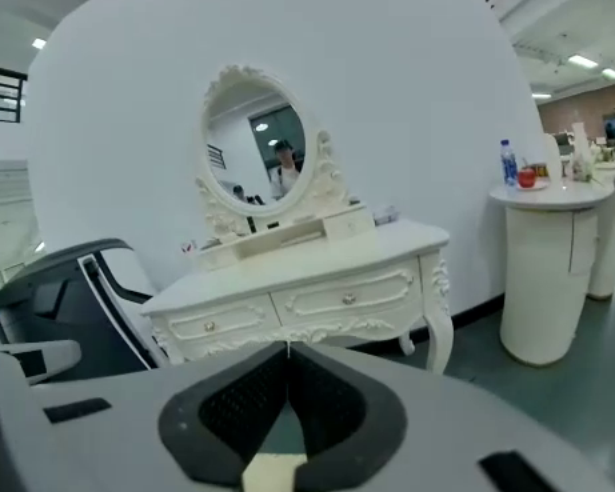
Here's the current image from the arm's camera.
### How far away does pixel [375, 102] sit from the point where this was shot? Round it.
75 cm

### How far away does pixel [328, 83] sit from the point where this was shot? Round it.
73 cm

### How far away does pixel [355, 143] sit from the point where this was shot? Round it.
79 cm

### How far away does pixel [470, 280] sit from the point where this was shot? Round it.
93 cm

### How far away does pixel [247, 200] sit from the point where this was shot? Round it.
87 cm

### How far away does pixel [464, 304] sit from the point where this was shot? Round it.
96 cm

